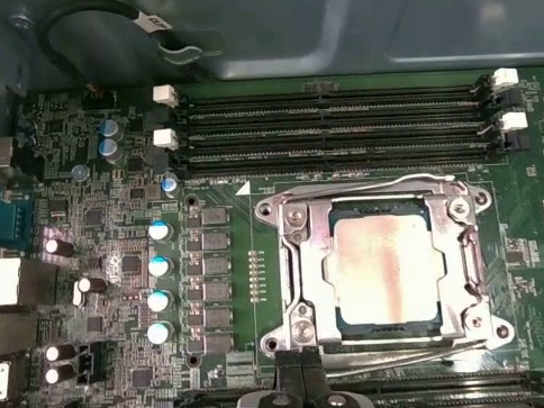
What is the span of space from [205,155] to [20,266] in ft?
0.276

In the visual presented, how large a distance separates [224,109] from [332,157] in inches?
2.08

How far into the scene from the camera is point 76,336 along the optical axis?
183 mm

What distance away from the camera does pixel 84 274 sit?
0.617 feet

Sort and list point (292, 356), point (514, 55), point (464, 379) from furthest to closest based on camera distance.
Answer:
point (514, 55) → point (464, 379) → point (292, 356)

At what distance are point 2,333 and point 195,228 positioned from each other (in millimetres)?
80

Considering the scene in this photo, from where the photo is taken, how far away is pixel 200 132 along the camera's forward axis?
0.197 meters

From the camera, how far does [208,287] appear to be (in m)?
0.180

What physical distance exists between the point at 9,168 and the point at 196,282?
87mm

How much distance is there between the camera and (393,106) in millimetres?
203

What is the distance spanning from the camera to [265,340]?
0.180 meters

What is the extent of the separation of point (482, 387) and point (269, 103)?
0.481ft

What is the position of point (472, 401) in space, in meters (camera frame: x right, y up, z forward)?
(0.078, -0.077, 0.173)

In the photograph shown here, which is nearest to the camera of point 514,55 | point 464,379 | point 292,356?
point 292,356

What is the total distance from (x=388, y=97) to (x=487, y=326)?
105 millimetres

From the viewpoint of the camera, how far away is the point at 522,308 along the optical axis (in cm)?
18.4

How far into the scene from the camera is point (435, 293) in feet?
0.586

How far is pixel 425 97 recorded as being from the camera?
0.658ft

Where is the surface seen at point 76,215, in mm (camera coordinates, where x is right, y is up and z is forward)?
(-85, -5, 194)

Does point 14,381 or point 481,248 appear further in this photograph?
point 481,248

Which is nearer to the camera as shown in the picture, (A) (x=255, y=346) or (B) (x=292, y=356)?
(B) (x=292, y=356)

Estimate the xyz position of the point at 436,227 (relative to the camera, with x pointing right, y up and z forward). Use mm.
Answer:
(68, -10, 184)
